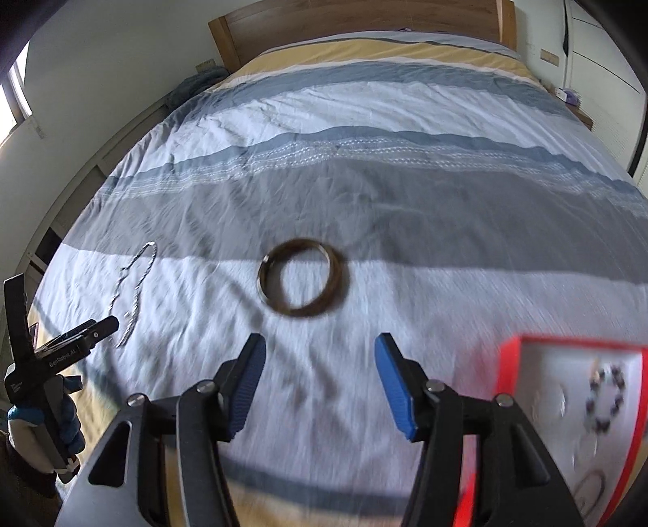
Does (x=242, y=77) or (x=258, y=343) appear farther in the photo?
(x=242, y=77)

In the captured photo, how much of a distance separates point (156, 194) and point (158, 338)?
0.336 metres

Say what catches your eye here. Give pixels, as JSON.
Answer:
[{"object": "beaded bracelet", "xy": [607, 395]}, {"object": "dark bangle", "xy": [303, 277]}]

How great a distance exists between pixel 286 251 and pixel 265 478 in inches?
7.95

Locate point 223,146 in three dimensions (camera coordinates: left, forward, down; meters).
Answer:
(0.202, 0.441, -0.264)

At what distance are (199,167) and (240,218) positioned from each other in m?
0.236

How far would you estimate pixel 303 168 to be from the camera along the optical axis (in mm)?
310

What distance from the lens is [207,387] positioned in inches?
2.89

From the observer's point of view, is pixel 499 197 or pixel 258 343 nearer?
pixel 258 343

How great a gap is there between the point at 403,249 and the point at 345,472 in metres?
0.187

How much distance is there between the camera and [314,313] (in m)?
0.202

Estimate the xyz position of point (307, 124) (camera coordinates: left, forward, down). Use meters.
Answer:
(0.024, 0.397, -0.271)

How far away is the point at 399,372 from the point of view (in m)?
0.085

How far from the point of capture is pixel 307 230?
0.815 feet

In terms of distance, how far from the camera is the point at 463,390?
14.5 cm

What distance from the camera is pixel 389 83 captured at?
49.0cm

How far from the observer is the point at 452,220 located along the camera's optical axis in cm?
22.1

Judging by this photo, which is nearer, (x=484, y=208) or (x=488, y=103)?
(x=484, y=208)
